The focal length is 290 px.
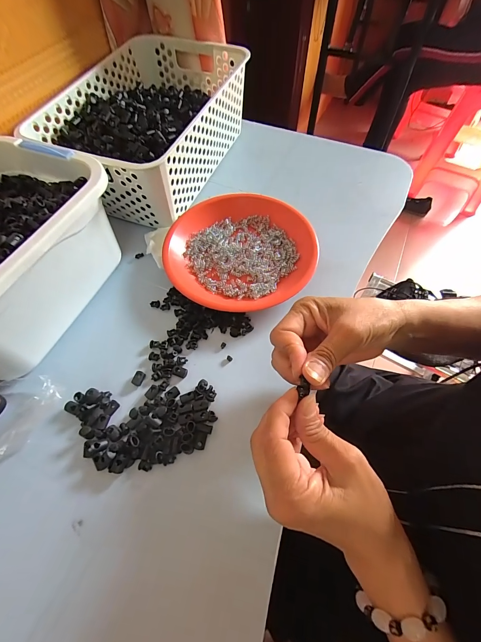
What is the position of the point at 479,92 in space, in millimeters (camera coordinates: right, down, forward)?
(842, -803, 1028)

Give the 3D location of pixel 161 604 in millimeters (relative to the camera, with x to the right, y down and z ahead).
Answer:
(-61, 221, 226)

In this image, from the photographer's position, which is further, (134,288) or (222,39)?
(222,39)

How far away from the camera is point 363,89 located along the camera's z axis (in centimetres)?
124.5

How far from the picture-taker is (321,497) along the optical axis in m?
0.186

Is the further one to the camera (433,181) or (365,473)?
(433,181)

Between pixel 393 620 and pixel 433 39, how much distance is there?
1.584 m

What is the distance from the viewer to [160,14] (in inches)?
18.01

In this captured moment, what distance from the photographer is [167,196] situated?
0.373 metres

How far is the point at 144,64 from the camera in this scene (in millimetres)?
491

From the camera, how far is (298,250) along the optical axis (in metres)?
0.387

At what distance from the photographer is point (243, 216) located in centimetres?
42.5

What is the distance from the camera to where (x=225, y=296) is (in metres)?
0.368

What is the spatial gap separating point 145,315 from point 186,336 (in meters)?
0.062

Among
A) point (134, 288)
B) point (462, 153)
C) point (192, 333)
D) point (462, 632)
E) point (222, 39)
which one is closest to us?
point (462, 632)

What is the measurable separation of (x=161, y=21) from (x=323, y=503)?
26.48 inches

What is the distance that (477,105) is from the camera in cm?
106.4

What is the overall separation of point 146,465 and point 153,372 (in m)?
0.092

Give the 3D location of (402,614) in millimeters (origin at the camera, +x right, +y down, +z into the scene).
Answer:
(105, 189, 186)

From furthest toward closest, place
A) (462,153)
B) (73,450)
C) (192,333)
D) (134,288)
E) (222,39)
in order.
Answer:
(462,153) → (222,39) → (134,288) → (192,333) → (73,450)

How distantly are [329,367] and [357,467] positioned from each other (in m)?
0.071

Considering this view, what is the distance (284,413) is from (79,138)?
1.456ft
